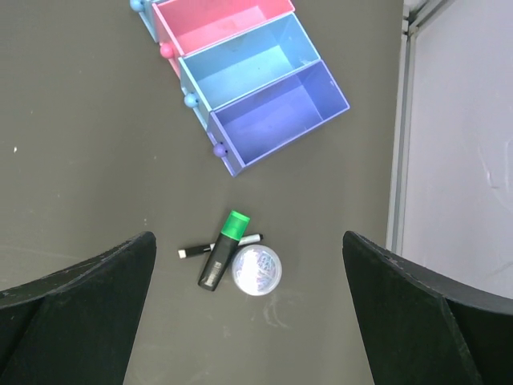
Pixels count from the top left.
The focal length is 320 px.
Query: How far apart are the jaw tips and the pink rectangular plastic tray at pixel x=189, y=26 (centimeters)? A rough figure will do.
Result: 40 cm.
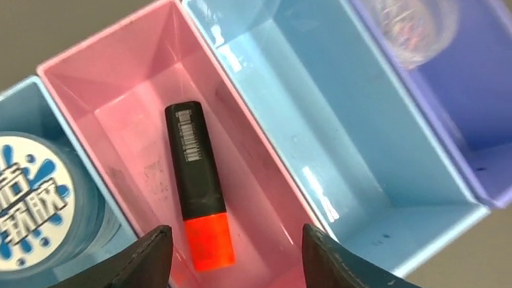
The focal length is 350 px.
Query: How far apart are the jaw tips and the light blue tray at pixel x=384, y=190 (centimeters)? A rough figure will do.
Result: 14 cm.
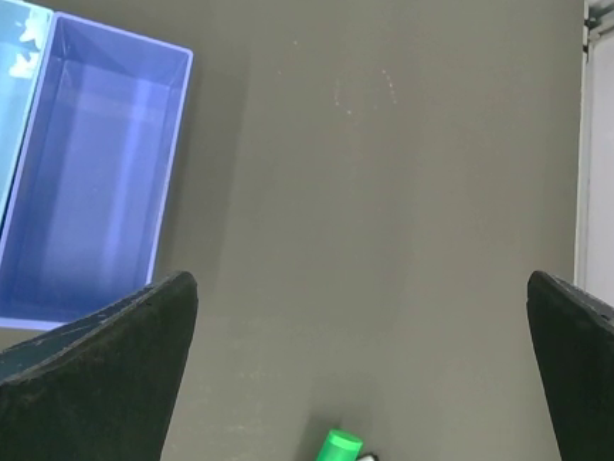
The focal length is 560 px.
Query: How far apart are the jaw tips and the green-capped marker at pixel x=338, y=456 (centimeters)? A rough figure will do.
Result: 27 cm.
